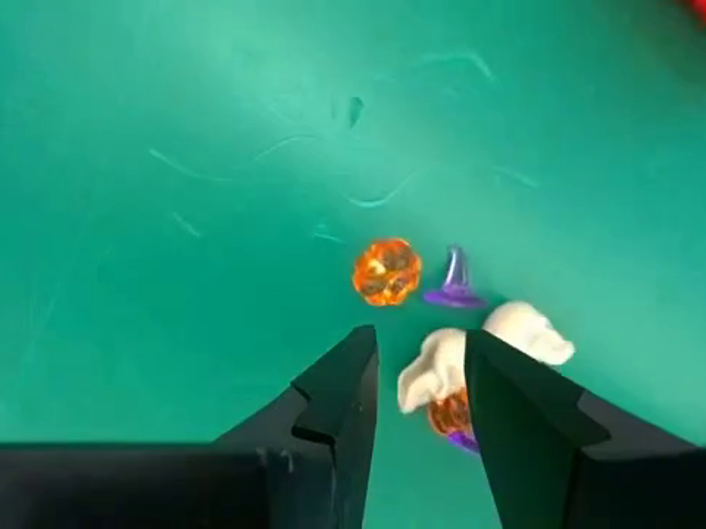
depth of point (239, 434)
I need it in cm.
Roughly 6.1 cm.

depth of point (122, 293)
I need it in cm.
Roughly 15.4 cm.

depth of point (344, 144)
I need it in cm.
Roughly 15.4 cm.

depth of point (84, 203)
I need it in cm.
Roughly 15.0 cm.

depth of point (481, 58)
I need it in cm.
Roughly 15.5 cm.

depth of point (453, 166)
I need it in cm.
Roughly 15.7 cm.

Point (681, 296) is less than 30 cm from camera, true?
yep

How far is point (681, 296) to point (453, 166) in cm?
They're about 9.8 cm apart.

